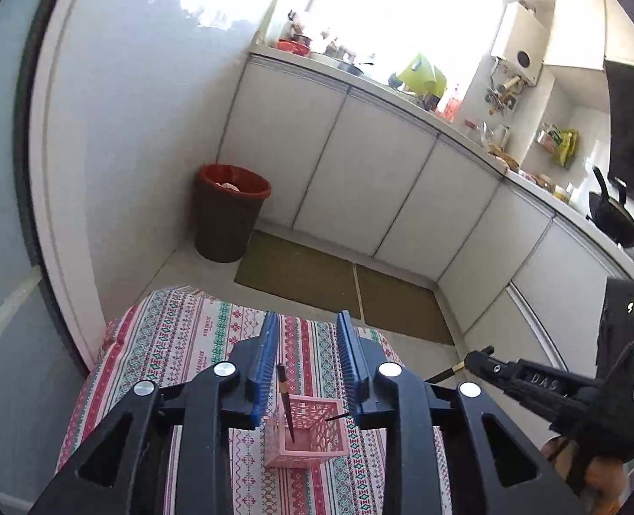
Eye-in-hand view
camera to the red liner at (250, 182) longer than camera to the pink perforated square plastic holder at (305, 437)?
yes
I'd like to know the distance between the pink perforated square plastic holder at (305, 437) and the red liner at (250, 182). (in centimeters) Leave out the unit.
88.8
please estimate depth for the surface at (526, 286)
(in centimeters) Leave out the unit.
75.3
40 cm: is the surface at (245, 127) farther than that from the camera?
yes
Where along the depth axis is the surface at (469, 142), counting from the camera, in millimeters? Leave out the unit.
917
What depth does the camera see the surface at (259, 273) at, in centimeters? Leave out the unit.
99.3
